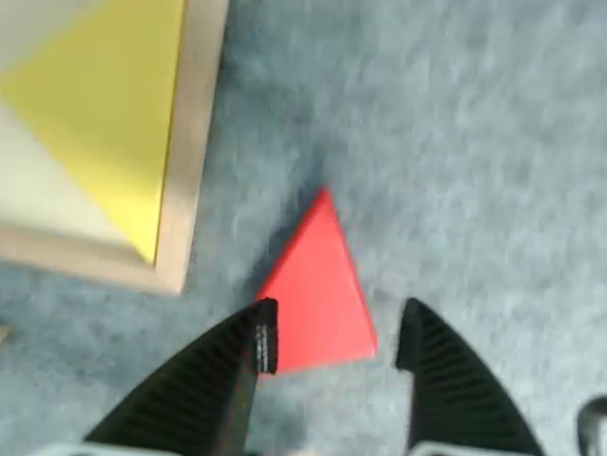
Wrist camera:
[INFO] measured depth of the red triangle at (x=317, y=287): 16cm
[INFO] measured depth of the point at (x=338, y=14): 13cm
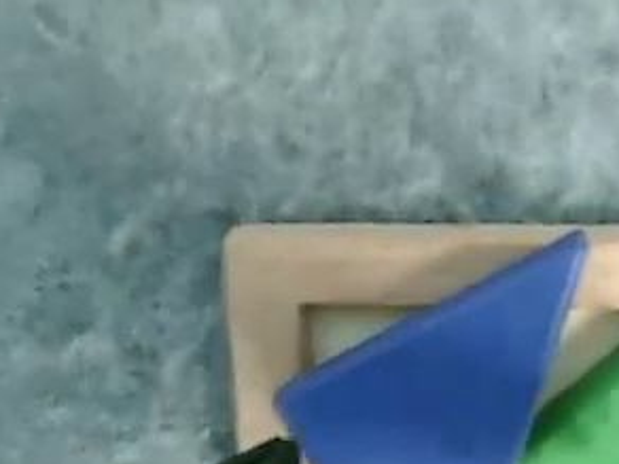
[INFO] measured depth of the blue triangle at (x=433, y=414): 12cm
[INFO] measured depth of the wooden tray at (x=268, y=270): 13cm
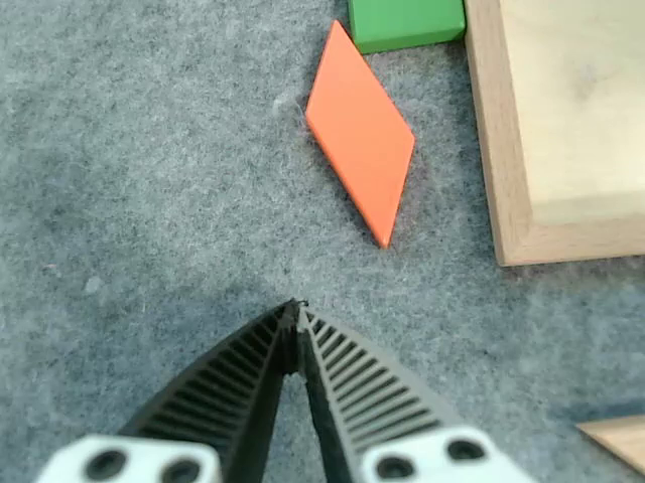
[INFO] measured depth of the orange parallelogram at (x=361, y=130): 14cm
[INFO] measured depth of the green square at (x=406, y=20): 14cm
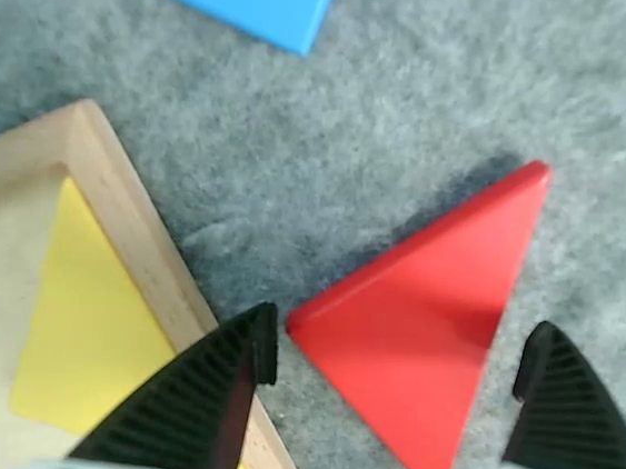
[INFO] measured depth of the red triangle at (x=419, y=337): 12cm
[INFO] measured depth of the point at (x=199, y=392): 9cm
